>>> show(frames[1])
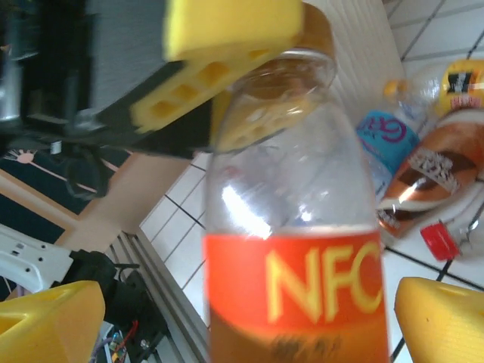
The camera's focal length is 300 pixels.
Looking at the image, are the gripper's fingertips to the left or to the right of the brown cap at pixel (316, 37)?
Left.
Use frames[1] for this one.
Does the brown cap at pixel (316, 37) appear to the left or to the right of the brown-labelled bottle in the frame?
Left.
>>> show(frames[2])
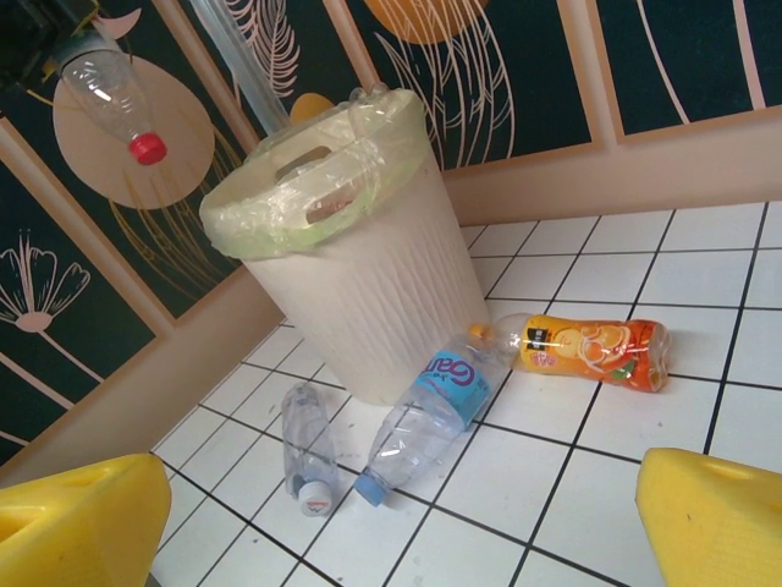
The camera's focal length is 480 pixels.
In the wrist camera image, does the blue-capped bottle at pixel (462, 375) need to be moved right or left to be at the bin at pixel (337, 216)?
Left.
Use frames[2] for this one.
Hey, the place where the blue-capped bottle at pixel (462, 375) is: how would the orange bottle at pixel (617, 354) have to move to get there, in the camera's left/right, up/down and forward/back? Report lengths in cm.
13.0 cm to the left, 2.8 cm down and 5.3 cm forward.
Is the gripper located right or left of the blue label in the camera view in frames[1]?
Left.
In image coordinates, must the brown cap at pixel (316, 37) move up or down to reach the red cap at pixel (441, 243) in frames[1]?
Down.
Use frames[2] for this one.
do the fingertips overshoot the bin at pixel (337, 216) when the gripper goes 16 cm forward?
No.
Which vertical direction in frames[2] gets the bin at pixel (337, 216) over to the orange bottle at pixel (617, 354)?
Down.
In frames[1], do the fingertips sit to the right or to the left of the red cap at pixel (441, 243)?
Left.
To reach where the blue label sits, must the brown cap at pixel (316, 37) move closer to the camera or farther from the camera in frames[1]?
Farther.
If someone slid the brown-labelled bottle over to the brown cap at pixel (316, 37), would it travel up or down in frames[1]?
Up.
